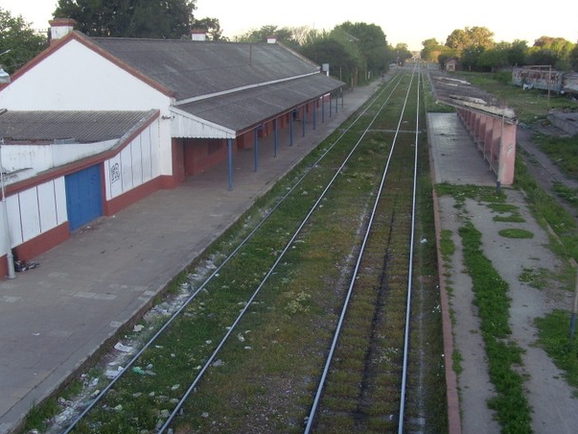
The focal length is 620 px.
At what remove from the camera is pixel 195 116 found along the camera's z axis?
68.3ft

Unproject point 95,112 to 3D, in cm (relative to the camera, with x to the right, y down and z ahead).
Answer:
(-667, -358, 2141)

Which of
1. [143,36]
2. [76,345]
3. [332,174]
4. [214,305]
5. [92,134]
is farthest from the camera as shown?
[143,36]

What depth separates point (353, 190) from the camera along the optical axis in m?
22.4

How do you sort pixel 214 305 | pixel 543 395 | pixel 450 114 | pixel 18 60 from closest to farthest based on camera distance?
pixel 543 395
pixel 214 305
pixel 18 60
pixel 450 114

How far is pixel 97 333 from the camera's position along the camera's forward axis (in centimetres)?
1056

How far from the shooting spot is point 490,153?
25647 mm

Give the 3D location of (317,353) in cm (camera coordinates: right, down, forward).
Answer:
(47, 224, 1021)

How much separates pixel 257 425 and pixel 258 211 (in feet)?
37.5

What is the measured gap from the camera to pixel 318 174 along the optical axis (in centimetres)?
2532

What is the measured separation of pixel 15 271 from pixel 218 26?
206ft

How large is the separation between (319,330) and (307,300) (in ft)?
4.18

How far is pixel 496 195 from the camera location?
20814 millimetres

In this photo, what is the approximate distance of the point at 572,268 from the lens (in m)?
13.7

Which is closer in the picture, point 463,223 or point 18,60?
point 463,223

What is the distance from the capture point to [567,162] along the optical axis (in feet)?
89.0

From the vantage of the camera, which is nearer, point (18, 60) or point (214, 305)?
point (214, 305)

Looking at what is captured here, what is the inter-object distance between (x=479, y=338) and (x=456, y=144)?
23.5 meters

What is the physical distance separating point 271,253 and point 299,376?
20.1 feet

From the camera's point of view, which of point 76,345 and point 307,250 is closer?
point 76,345

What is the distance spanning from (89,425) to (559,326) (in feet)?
25.2

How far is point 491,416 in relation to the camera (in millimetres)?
8065

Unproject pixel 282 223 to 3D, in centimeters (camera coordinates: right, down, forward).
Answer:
(-19, 18, 1805)
